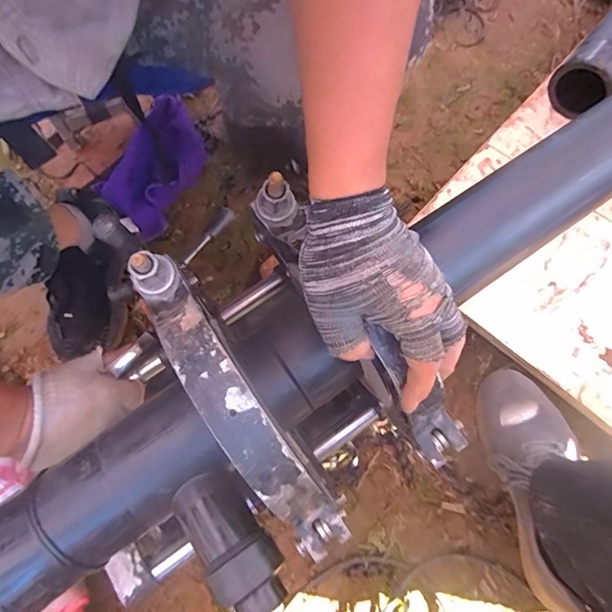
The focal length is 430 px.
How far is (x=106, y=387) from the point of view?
43.1 cm

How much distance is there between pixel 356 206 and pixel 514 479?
15.70 inches

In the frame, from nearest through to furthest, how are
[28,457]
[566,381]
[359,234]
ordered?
1. [359,234]
2. [28,457]
3. [566,381]

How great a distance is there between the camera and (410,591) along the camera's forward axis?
52.4 cm

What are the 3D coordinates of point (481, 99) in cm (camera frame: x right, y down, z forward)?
(29.6, -34.8, 73.0)

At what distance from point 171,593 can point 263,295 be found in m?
0.41

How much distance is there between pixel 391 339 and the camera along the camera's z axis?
0.30 metres

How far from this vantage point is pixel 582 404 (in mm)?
546

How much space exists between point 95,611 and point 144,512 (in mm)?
358

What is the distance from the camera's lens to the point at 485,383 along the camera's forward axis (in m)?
0.56

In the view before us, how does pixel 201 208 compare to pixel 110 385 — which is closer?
pixel 110 385

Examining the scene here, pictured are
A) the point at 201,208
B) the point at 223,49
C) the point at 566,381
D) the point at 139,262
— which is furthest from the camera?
the point at 201,208

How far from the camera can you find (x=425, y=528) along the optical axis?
55.7 cm

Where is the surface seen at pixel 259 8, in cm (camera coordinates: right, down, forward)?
(-3.4, -21.7, 31.5)

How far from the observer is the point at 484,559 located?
0.54 m

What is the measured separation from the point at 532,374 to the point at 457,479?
172mm

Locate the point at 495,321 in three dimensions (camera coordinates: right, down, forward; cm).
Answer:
(25.6, 2.1, 58.5)

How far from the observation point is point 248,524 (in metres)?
0.34

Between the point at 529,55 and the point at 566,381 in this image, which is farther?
the point at 529,55

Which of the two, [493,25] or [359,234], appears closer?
[359,234]

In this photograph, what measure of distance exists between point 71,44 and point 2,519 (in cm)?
35.5

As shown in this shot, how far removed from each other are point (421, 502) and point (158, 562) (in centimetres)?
33.6

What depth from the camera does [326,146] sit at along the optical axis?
0.26 metres
